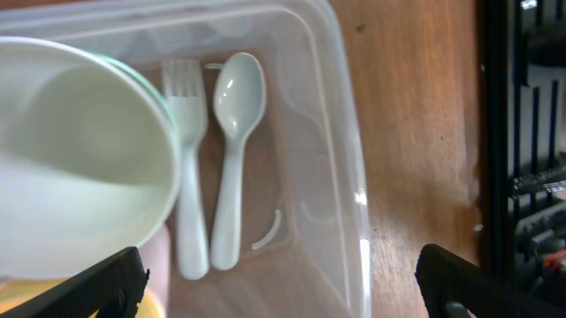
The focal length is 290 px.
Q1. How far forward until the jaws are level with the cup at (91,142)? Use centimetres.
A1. about 9 cm

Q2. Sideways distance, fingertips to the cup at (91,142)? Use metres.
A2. 0.12 m left

